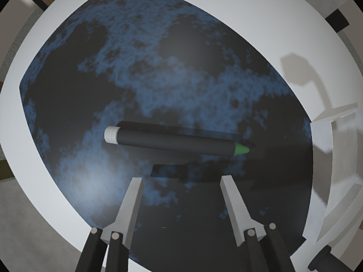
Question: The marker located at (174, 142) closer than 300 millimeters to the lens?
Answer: Yes

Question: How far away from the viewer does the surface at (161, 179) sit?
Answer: Measured from the camera, the surface at (161, 179) is 122 millimeters away.

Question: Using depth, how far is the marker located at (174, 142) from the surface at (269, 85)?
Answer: The estimated distance from the surface at (269, 85) to the marker located at (174, 142) is 122 millimeters.

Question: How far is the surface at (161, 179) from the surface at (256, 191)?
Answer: The straight-line distance between the surface at (161, 179) and the surface at (256, 191) is 101 millimeters.

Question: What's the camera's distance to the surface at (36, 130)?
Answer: The distance from the camera to the surface at (36, 130) is 120 millimeters.

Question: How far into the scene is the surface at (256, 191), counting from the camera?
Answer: From where the picture was taken, the surface at (256, 191) is about 123 millimeters away.

